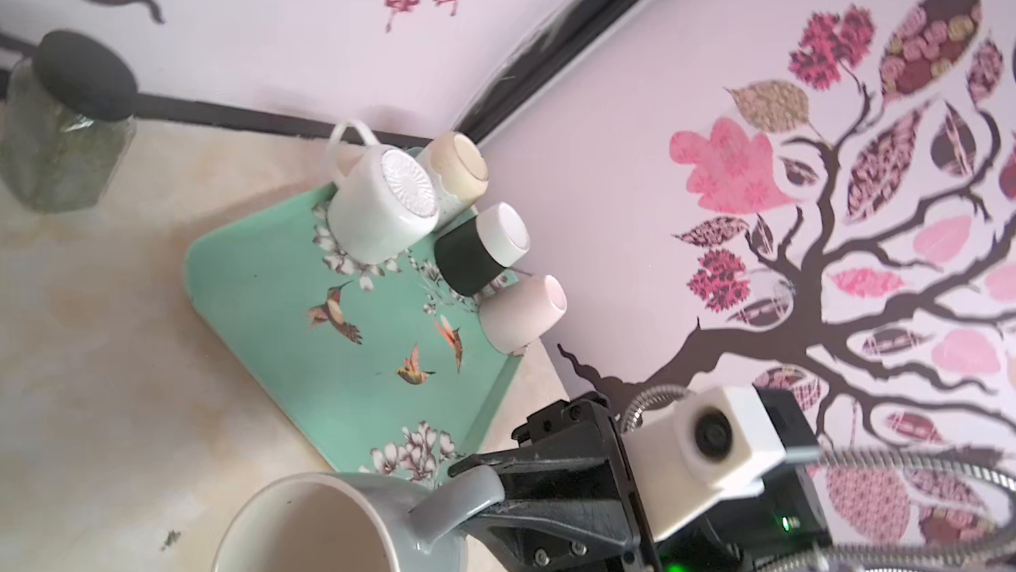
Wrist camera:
To get to the spot where the white mug at x=383, y=212 is, the green floral tray at x=328, y=324 should go, by the camera's axes, 2.0 inches right, 3.9 inches up and 0.1 inches forward.
With respect to the green floral tray at x=328, y=324, the spice jar at x=72, y=87 is positioned to the left in the frame.
the depth move for the green floral tray at x=328, y=324 to reach the spice jar at x=72, y=87, relative to the camera, is closer
Toward the green floral tray at x=328, y=324, the spice jar at x=72, y=87 must move in the image in this vertical direction: down.
